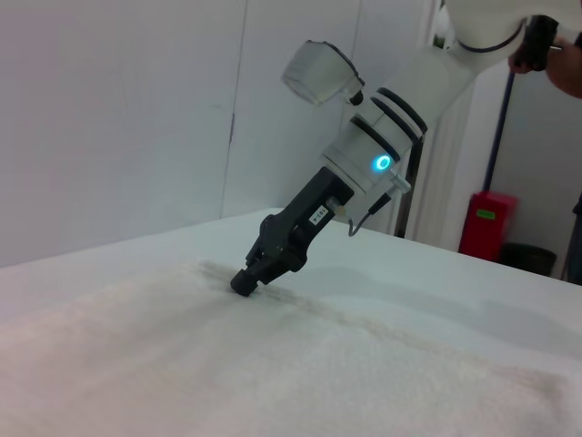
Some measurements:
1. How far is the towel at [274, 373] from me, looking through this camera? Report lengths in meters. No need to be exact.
~0.40 m.
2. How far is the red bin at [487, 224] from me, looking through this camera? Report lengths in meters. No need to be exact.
~3.02 m.
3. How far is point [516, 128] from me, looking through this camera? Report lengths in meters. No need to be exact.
~3.18 m.
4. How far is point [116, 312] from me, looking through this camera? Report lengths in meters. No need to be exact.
~0.46 m.
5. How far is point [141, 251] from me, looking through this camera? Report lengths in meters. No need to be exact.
~0.64 m.
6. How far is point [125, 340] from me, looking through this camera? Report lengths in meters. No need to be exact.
~0.42 m.
